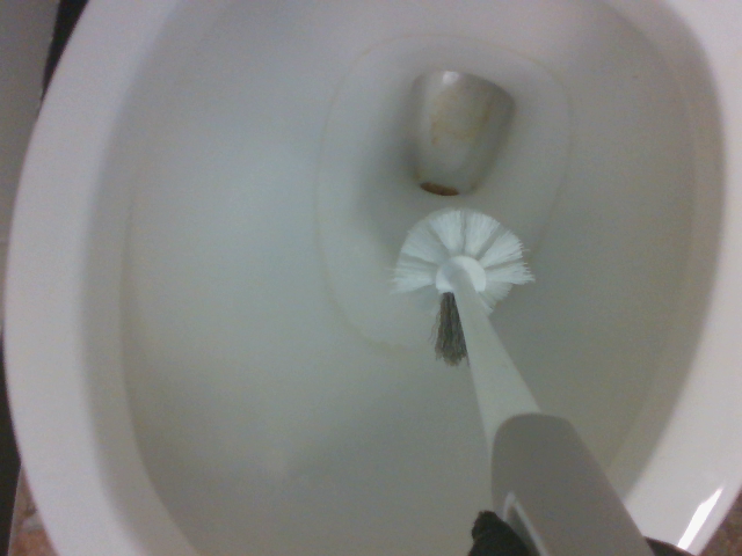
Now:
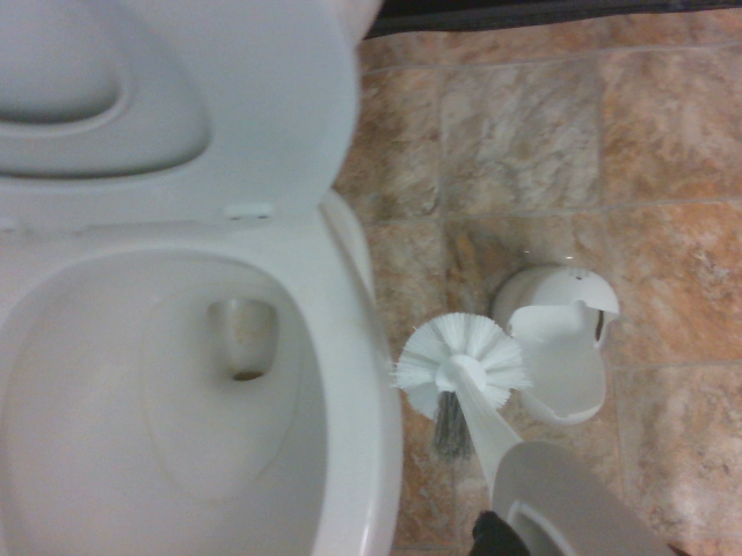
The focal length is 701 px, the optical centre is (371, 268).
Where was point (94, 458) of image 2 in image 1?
[240, 251]
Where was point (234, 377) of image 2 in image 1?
[422, 186]
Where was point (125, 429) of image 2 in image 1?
[282, 221]
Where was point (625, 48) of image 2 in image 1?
out of view
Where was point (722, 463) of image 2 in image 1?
out of view
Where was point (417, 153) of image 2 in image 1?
out of view
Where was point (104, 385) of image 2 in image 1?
[270, 151]
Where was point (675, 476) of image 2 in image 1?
out of view
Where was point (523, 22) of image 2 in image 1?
out of view
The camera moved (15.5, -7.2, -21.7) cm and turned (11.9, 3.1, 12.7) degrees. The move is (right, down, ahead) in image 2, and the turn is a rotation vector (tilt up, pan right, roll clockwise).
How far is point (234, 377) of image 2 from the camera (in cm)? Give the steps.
In image 1: (422, 186)
Lens distortion: small
Without the rotation = (422, 186) rotated by (-11.9, -3.1, -12.7) degrees = (381, 326)
Parallax in x = 381 − 234 = 147 px
Pixels from centre = 381 − 371 = 10 px
Depth = (focal length × move right − pixels from centre × move ahead) ÷ parallax = (701 × 15.5 − 10 × (-21.7)) ÷ 147 = (10865.5 − (-217)) ÷ 147 = 11082.5 ÷ 147 = 75.4 cm
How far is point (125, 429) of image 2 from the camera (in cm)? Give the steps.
In image 1: (282, 221)
Lens distortion: small
Without the rotation = (282, 221) rotated by (-11.9, -3.1, -12.7) degrees = (250, 392)
Parallax in x = 250 − 125 = 125 px
Pixels from centre = 250 − 371 = -121 px
Depth = (focal length × move right − pixels from centre × move ahead) ÷ parallax = (701 × 15.5 − (-121) × (-21.7)) ÷ 125 = (10865.5 − 2625.7) ÷ 125 = 8239.8 ÷ 125 = 65.9 cm
